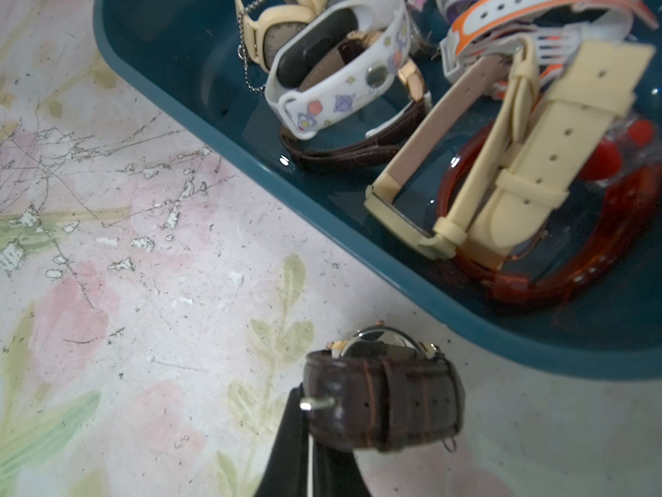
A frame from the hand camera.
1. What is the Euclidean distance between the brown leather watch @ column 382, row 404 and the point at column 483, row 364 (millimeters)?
81 millimeters
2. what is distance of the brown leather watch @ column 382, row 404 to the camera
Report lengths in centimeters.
6.8 centimeters
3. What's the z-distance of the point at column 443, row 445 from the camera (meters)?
0.125 meters
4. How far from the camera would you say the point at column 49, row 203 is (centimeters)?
18.4 centimeters
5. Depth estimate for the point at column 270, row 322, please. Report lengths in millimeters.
145 millimeters
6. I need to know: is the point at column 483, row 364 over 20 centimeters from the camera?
Nope
